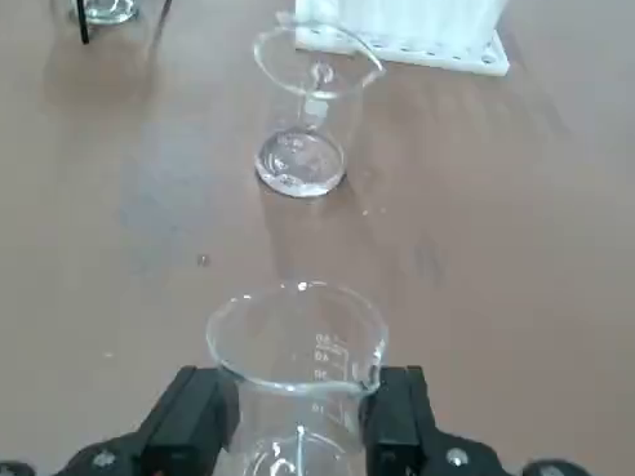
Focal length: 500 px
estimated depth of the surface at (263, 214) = 0.355 meters
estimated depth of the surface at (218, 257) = 0.330 meters
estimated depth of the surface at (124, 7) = 0.467 meters
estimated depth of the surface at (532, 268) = 0.358 meters
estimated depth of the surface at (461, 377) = 0.302 meters
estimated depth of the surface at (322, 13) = 0.500 meters
